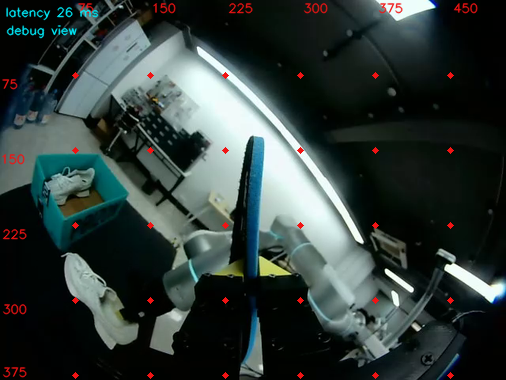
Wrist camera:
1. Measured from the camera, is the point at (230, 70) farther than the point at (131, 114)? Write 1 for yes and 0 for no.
1
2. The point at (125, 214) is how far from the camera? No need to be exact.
0.7 meters
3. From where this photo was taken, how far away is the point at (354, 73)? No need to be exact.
1.4 meters
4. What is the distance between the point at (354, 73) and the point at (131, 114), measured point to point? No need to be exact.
3.2 meters
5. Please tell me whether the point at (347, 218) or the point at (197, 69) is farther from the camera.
The point at (347, 218)
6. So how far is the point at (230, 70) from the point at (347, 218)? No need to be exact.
3.9 meters
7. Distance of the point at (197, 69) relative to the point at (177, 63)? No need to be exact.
0.5 meters
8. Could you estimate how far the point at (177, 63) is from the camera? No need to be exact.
2.4 meters
